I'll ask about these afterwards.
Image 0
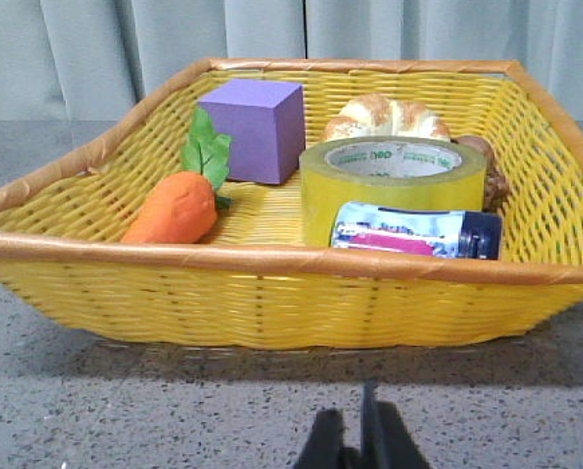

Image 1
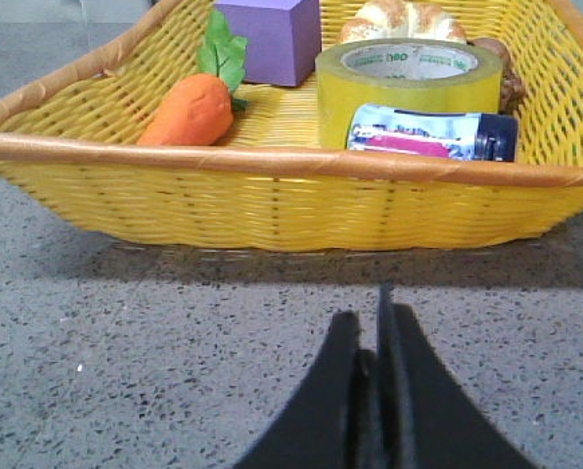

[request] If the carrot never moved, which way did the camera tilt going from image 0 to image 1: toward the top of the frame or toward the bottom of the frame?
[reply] toward the bottom of the frame
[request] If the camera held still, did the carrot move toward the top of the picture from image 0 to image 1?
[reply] yes
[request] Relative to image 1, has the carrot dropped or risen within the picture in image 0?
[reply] dropped
